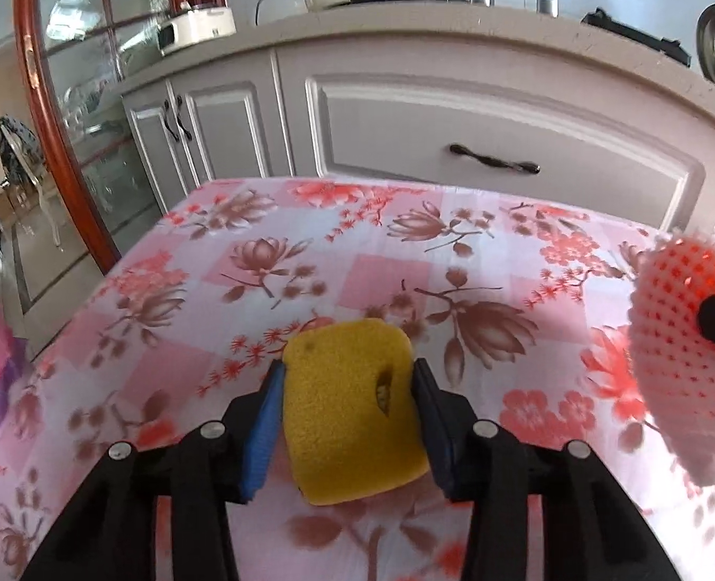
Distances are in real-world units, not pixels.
How far apart, point to point, are the point at 191,351 and the point at 179,110?
Answer: 75 centimetres
Depth to the point at 138,319, please.
Answer: 21 centimetres
Which of the point at 447,372 or the point at 179,110 is the shorter distance from the camera?
Answer: the point at 447,372
Looking at this photo, what's the depth of the point at 237,46?
Answer: 43 centimetres
